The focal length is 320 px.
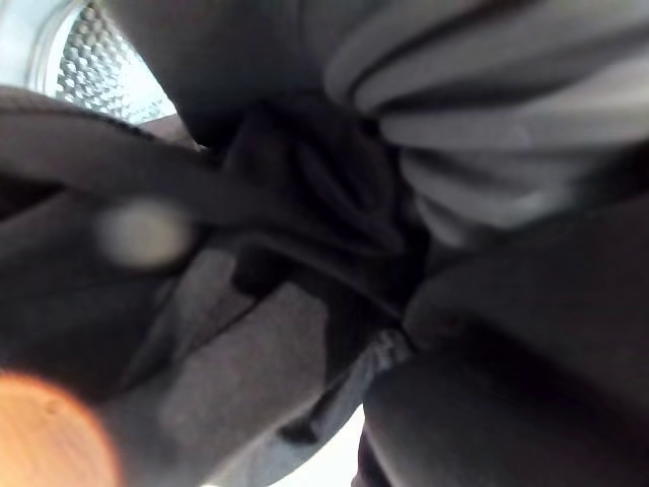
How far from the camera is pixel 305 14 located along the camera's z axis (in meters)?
0.059

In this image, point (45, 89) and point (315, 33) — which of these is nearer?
point (315, 33)

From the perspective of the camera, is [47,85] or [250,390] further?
[47,85]

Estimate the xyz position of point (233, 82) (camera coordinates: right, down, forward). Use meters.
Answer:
(-0.025, -0.047, 0.083)

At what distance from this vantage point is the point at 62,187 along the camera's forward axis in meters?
0.083

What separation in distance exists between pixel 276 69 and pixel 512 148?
0.185 ft

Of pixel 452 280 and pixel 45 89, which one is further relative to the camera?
pixel 45 89

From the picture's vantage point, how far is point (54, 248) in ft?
0.259

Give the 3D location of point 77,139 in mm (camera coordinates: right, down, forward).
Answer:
(-67, -32, 83)

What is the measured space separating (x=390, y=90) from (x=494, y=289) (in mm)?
46

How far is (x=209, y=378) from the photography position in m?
0.080

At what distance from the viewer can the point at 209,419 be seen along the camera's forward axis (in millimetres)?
77

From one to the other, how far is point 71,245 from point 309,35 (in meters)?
0.076

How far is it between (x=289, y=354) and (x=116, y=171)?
6.7cm

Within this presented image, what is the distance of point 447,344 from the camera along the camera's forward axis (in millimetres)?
74

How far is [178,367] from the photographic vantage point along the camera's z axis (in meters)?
0.080

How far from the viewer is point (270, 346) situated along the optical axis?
0.083 metres

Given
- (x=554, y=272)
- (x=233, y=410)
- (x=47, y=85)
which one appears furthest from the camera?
(x=47, y=85)

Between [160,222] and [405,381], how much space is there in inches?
2.96

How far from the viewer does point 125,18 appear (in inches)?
2.53

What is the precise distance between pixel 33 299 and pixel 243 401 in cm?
5.7

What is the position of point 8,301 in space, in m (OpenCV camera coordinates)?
(-0.077, 0.010, 0.075)

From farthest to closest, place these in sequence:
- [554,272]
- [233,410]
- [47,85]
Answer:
[47,85] → [233,410] → [554,272]
